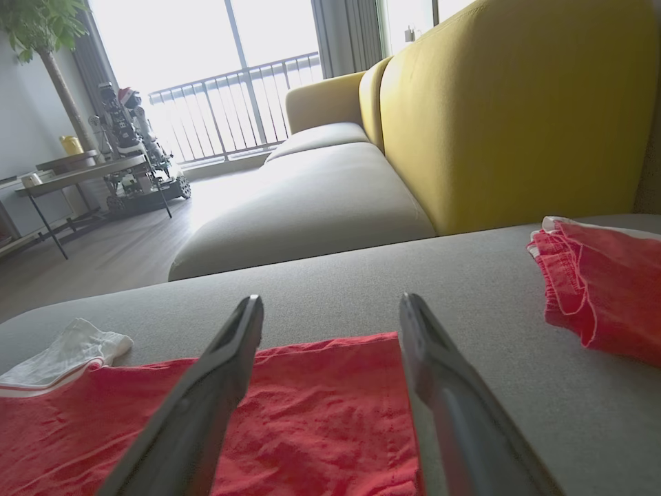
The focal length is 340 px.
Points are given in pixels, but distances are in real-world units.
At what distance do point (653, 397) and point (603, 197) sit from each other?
1.441ft

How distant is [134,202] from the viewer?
2665 mm

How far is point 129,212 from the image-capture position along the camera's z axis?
106.09 inches

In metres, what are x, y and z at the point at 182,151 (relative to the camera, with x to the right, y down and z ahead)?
(-1.640, -1.060, 3.696)

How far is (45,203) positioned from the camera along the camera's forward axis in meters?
2.290

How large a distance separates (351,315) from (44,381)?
320mm

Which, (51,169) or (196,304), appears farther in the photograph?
(51,169)

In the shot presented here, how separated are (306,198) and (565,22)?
54.9 centimetres

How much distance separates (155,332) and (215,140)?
143.29 inches

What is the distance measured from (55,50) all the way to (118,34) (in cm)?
63.1

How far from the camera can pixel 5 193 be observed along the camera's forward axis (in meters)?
2.018

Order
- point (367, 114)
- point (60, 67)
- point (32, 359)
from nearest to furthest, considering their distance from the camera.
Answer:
1. point (32, 359)
2. point (367, 114)
3. point (60, 67)

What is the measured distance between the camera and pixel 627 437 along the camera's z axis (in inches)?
7.30

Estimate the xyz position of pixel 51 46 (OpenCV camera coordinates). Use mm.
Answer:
(-2453, -1772, 2824)

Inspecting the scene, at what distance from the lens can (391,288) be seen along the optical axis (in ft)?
1.164

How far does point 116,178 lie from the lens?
8.937ft

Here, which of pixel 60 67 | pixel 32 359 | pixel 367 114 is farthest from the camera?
pixel 60 67

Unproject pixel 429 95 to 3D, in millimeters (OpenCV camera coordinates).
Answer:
(183, -282, 628)

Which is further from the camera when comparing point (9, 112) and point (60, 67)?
point (60, 67)

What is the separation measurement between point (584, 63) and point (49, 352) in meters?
0.780

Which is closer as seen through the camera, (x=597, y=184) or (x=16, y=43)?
(x=597, y=184)

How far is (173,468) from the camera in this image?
6.1cm

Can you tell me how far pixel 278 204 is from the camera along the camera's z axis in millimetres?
807
